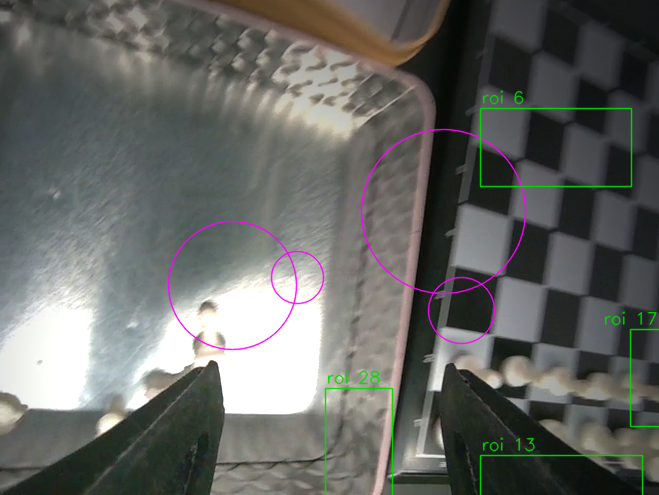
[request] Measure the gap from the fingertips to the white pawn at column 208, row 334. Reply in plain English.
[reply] Something like 9.6 centimeters.
